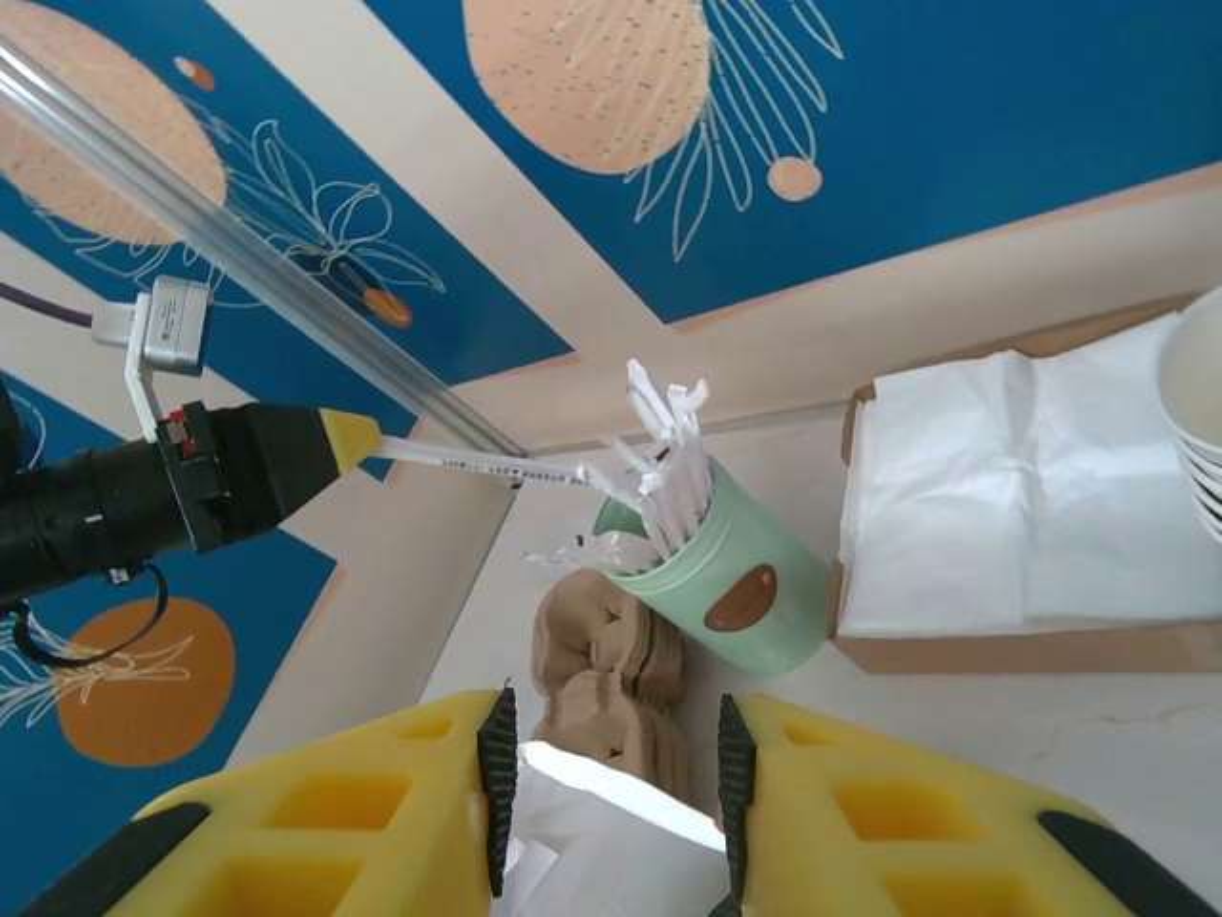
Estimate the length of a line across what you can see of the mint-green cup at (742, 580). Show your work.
Real span ≈ 9.6 cm
Endpoints: (691, 635), (788, 532)
Span in the image = sqrt((788 - 691)^2 + (635 - 532)^2) = 141 px
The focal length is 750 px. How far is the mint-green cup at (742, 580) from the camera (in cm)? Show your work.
Distance = focal length * real span / span in the image = 750 * 9.6 / 141 = 51.1 cm
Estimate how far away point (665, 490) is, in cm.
41.8
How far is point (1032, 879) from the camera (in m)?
0.055
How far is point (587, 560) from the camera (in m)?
0.463
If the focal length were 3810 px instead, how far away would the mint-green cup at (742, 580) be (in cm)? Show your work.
Distance = focal length * real span / span in the image = 3810 * 9.6 / 141 = 259.4 cm
